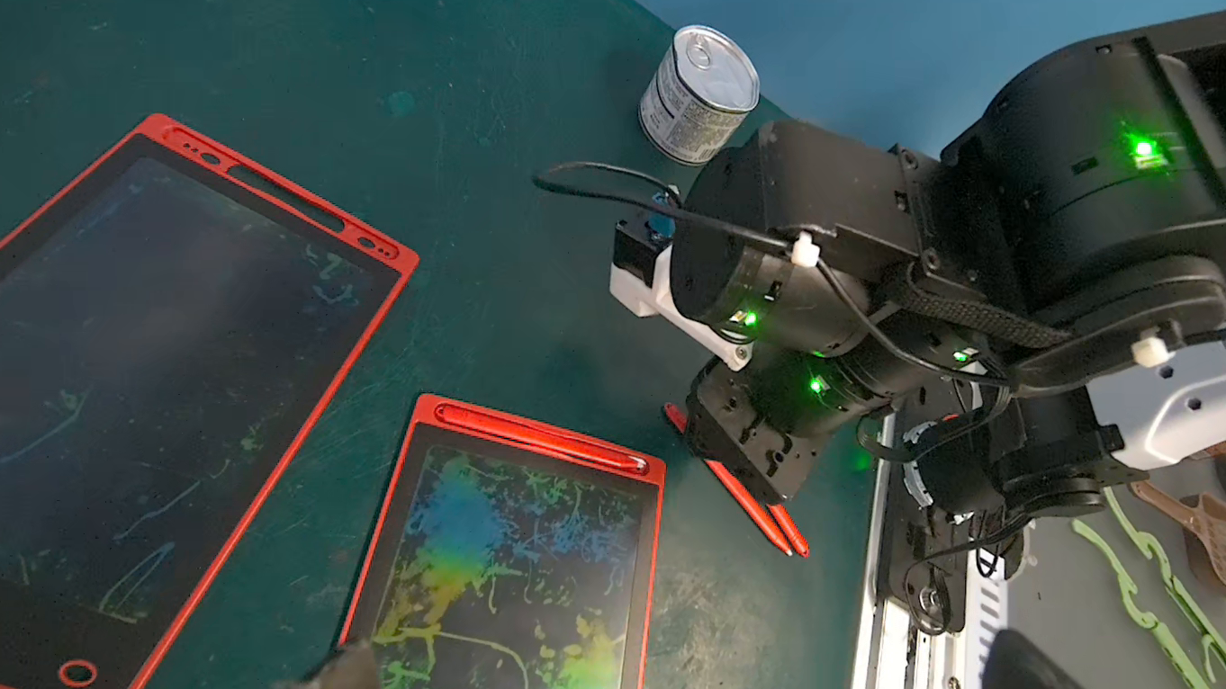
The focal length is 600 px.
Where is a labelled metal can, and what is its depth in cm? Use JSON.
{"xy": [702, 94], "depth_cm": 41.9}
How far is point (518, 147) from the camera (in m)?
0.40
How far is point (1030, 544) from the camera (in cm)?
47.0
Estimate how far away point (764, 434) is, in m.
0.28
